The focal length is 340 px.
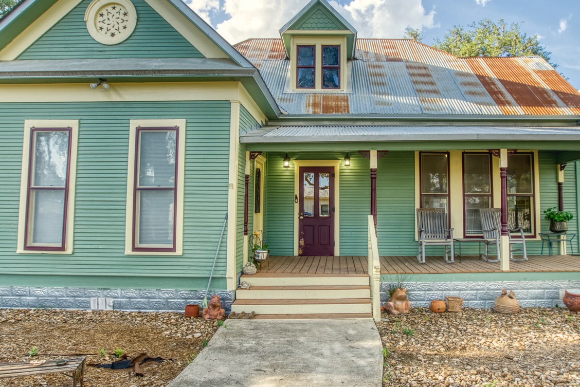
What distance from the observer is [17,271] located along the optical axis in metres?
6.49

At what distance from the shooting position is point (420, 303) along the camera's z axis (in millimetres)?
5917

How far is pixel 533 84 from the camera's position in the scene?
8914 millimetres

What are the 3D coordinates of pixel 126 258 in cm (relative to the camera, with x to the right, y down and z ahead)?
(-271, 110, 620)

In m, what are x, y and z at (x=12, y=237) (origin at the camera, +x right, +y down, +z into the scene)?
(-4.72, 0.75, 6.55)

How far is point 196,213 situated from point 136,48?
3.13 metres

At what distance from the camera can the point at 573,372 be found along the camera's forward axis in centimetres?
343

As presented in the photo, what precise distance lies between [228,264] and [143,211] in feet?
5.80

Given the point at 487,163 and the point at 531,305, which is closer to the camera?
the point at 531,305

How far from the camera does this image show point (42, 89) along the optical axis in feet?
21.5

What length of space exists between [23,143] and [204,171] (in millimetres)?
3256

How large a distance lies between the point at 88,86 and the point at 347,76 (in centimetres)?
608

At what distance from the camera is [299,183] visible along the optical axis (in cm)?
829

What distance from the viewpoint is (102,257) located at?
247 inches

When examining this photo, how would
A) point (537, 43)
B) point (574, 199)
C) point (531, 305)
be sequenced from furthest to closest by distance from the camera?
point (537, 43), point (574, 199), point (531, 305)

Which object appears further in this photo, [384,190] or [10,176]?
[384,190]

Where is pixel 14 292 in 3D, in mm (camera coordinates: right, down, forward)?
(-4658, 1693, 6504)

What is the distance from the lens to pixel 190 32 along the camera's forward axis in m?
6.22

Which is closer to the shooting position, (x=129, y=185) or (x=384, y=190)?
(x=129, y=185)

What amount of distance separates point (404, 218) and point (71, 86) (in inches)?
279

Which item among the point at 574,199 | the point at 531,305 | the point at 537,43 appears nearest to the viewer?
the point at 531,305

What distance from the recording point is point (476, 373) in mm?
3497

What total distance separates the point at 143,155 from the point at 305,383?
4.65 meters
